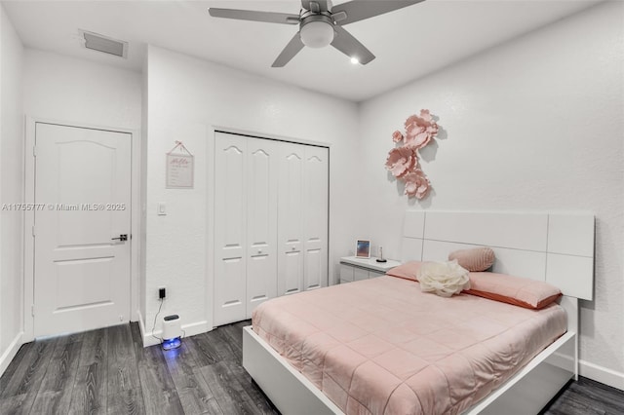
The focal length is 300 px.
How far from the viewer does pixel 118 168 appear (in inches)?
127

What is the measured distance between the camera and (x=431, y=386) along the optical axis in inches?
49.4

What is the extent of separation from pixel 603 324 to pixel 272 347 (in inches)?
94.5

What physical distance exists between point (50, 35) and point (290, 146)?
240cm

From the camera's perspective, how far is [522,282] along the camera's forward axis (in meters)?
2.31

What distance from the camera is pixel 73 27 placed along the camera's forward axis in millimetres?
2525

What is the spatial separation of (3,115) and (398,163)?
11.9ft

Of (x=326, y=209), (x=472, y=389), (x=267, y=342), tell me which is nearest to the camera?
(x=472, y=389)

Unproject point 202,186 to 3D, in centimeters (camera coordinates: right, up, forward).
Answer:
(-110, 21, 305)

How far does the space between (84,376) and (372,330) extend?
7.13 feet

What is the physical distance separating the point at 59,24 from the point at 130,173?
4.56 feet

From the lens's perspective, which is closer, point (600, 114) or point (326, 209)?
point (600, 114)

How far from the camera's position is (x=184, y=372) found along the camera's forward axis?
7.60 ft

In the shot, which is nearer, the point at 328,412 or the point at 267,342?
the point at 328,412

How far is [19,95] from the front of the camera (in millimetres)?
2713

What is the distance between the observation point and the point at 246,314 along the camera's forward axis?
338cm

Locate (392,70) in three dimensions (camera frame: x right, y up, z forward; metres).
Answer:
(0.88, 1.50, 3.31)

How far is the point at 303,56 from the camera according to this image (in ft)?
9.92

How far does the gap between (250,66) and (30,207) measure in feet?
8.26

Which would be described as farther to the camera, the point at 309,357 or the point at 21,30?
the point at 21,30

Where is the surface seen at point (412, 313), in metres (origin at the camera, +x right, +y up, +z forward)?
(0.68, -0.72, 2.05)

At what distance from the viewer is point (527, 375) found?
1704 mm

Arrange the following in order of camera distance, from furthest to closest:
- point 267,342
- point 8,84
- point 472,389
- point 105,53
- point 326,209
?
point 326,209, point 105,53, point 8,84, point 267,342, point 472,389
